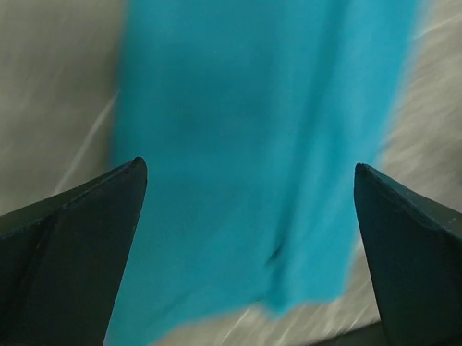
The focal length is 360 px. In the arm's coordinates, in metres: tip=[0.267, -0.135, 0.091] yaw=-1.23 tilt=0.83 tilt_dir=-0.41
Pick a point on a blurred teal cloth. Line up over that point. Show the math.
Blurred teal cloth: pixel (264, 88)
Spot straight below the gripper: (169, 122)
Offset right in the picture ~ 0.066 m
Offset up in the picture ~ 0.014 m
Picture right, in the arm's axes = (cos(yaw), sin(yaw)) = (cos(-1.23), sin(-1.23)) = (0.334, -0.942)
Picture up, in the arm's axes = (-sin(yaw), cos(yaw)) = (0.942, 0.334)
Move = offset right * picture right + offset up * picture up = 0.066 * (0.334, -0.942) + 0.014 * (0.942, 0.334) = (0.035, -0.057) m
Target = tip + move = (0.267, -0.135) + (0.035, -0.057) = (0.302, -0.192) m
Distance to move = sqrt(0.035**2 + (-0.057)**2) = 0.067 m
Lined up already (within 0.02 m)? 0.067 >= 0.02, so no
